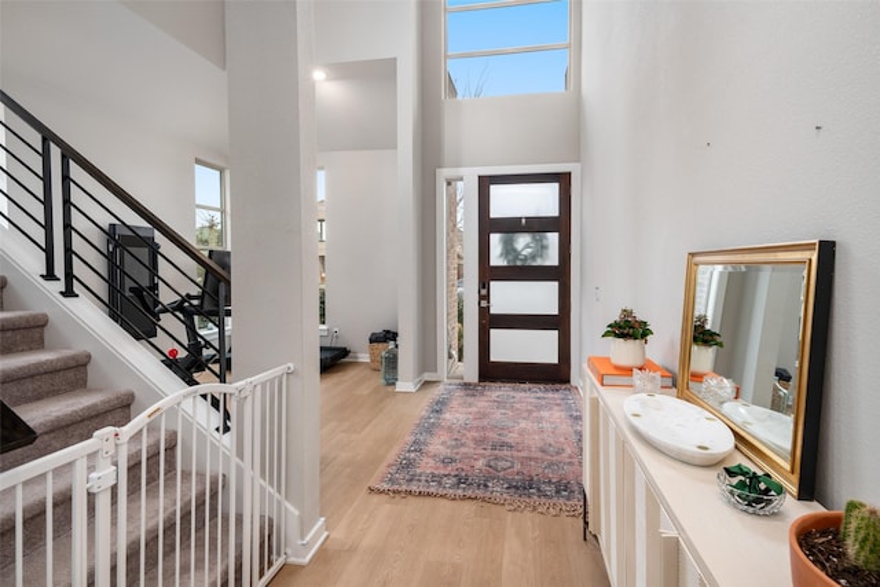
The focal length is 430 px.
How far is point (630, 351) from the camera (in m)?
1.685
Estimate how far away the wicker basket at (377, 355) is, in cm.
504.3
